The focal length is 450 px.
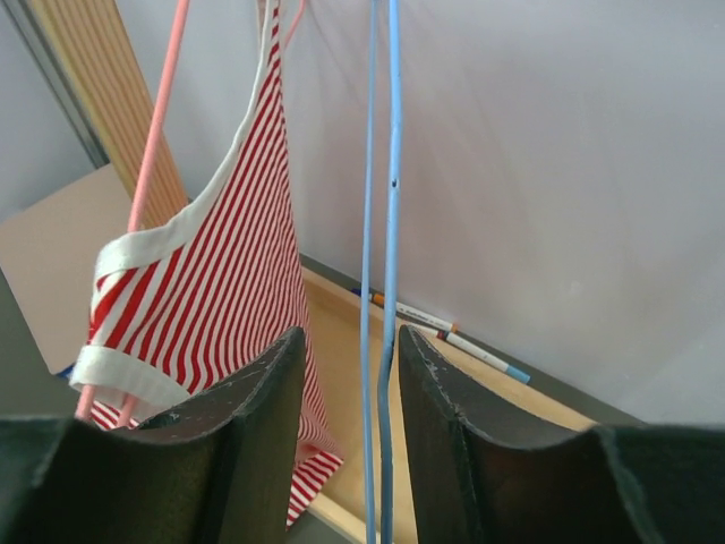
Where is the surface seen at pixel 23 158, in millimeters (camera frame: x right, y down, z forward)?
(-528, -183, 682)

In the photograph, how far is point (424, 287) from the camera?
0.588 meters

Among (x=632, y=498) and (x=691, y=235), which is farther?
(x=691, y=235)

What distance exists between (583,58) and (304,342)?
299 millimetres

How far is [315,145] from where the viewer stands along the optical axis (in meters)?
0.510

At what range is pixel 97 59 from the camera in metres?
0.296

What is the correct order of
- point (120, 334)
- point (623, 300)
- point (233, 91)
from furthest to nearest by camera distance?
point (233, 91)
point (623, 300)
point (120, 334)

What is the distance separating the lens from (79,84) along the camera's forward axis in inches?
11.76

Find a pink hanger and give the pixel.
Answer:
(154,136)

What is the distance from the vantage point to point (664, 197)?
347mm

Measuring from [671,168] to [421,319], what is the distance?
0.347 meters

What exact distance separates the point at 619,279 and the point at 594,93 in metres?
0.187

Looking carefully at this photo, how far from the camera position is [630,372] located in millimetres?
502

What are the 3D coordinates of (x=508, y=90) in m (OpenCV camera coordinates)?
(0.116, -0.148, 0.352)

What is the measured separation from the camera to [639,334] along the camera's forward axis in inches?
18.00

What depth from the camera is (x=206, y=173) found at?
67.2cm

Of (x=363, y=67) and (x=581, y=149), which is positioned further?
(x=363, y=67)

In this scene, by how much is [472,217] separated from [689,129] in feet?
0.647
